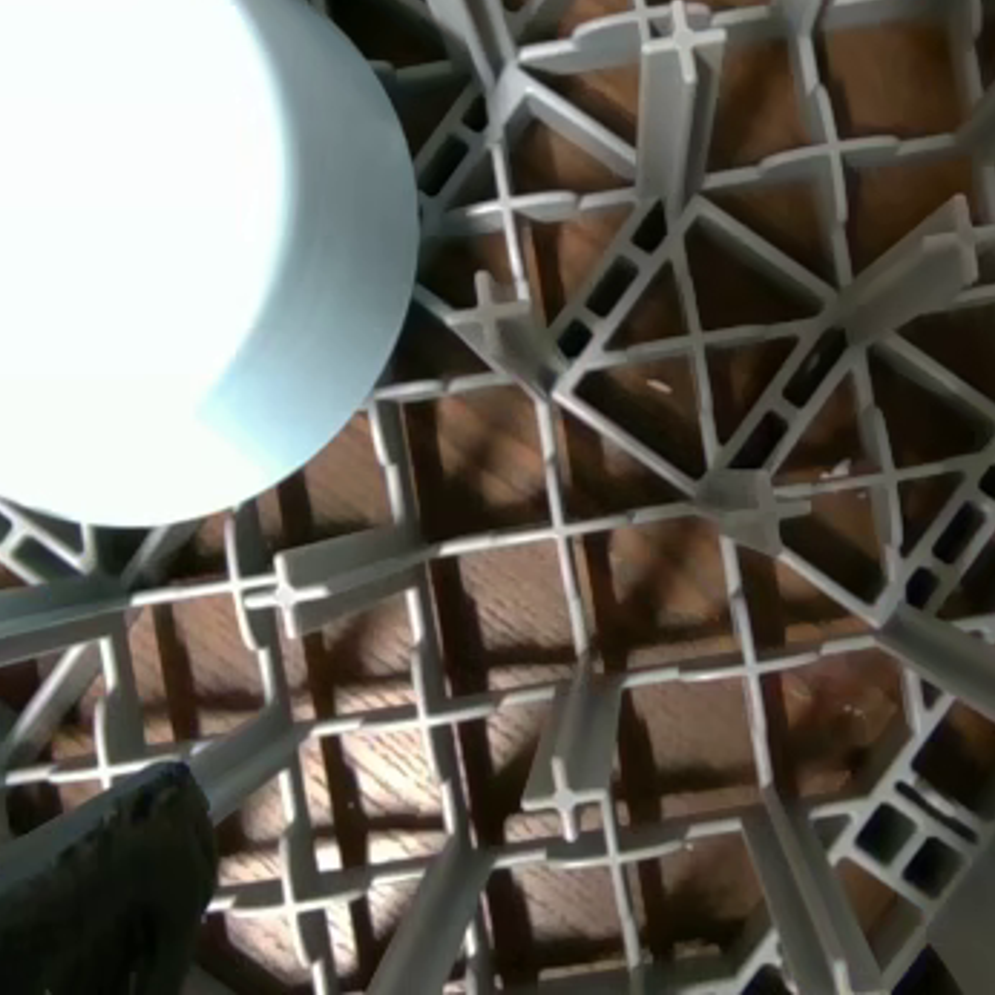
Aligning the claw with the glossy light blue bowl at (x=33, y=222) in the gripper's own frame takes 8.8 centimeters left and 4.5 centimeters up.
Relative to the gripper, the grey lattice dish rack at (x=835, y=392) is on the right.
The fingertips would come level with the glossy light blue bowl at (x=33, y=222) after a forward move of 7.4 centimeters.
